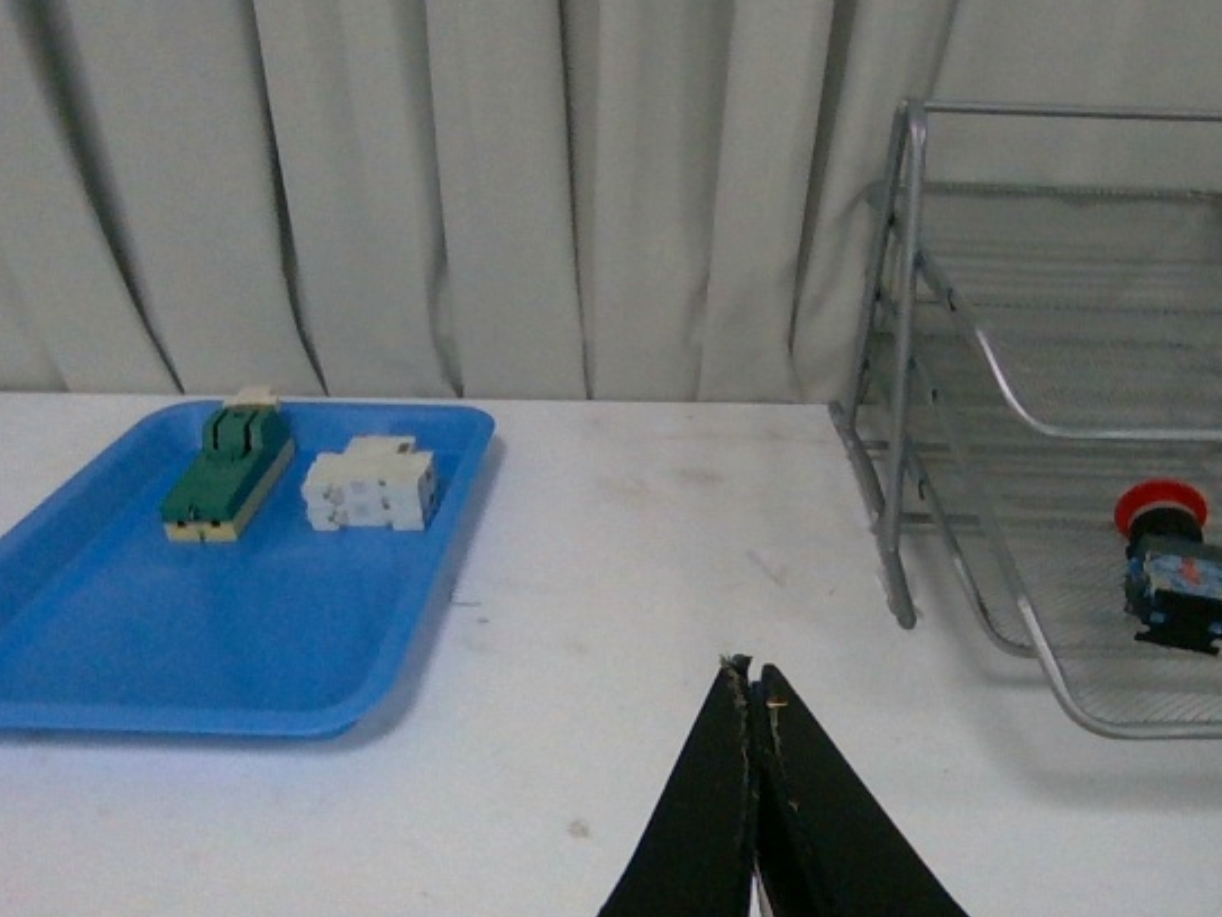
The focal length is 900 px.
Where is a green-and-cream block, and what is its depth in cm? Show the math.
Location: (232, 468)
Endpoints: (199, 454), (264, 498)
Span in pixels = √((264 - 199)² + (498 - 454)²) = 78 px
Physical span ≈ 5.5 cm
Distance = focal length × physical span / span in pixels = 900 × 5.5 / 78 = 63.5 cm
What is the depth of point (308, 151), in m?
0.633
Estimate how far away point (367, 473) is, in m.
0.580
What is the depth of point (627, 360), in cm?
73.4
